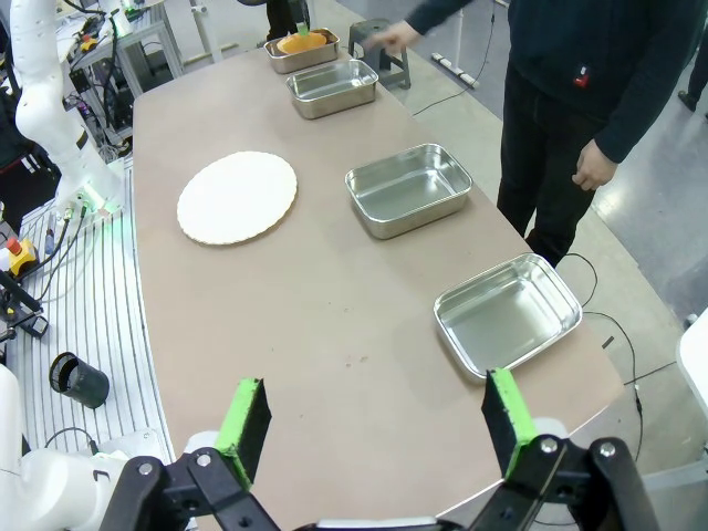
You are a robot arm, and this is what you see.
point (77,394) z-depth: 58.4 centimetres
